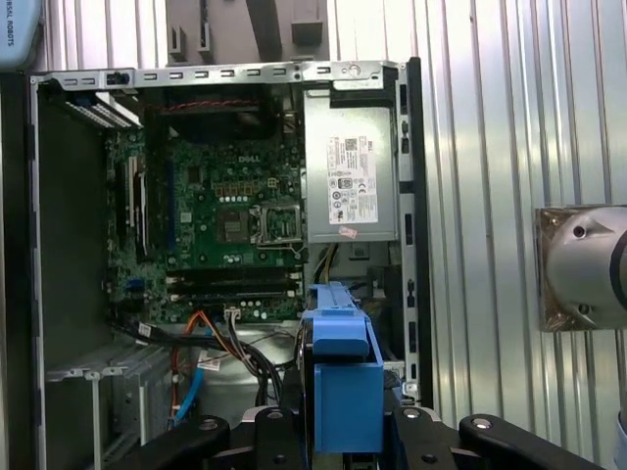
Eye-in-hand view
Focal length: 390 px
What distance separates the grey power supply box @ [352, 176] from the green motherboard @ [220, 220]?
Just about 20.5 cm.
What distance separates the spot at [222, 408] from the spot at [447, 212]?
Just about 38.0 cm.
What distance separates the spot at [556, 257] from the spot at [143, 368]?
Just about 48.5 cm.
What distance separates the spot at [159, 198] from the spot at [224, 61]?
Just about 20.0 cm.
